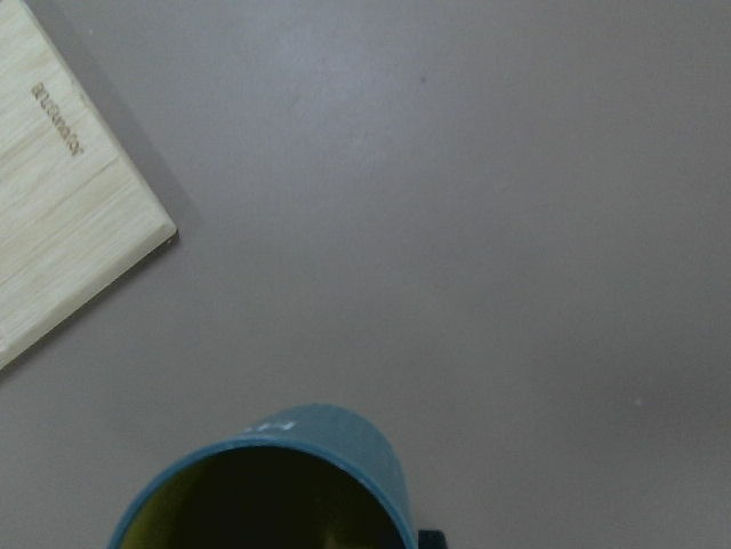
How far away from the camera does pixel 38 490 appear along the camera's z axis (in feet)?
0.949

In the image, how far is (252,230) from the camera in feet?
0.979

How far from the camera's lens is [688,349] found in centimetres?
27.0

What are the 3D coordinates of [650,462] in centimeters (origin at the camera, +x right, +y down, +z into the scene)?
(14.2, 9.5, 26.5)

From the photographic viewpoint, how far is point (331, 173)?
300 millimetres

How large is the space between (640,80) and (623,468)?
208 mm

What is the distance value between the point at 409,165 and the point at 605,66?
4.84 inches

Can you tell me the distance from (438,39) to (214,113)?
0.453ft

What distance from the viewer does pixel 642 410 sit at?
0.880ft

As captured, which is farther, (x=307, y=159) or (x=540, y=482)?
(x=307, y=159)

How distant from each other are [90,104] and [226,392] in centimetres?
18.6

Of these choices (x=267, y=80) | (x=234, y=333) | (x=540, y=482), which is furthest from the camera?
(x=267, y=80)

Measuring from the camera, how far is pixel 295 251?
0.296 meters

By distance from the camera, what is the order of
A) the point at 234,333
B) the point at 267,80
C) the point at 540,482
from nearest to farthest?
the point at 540,482 → the point at 234,333 → the point at 267,80

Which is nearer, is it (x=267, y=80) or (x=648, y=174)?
(x=648, y=174)

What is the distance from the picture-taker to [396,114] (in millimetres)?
302

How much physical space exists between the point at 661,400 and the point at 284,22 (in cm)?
29.9

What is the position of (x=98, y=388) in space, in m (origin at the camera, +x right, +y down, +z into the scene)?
(-0.149, 0.064, 0.293)

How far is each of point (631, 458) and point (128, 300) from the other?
0.279 m

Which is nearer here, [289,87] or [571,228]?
[571,228]

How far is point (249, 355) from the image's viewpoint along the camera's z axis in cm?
28.9

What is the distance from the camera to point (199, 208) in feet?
0.989

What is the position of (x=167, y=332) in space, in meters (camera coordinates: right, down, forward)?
(-0.111, 0.033, 0.293)
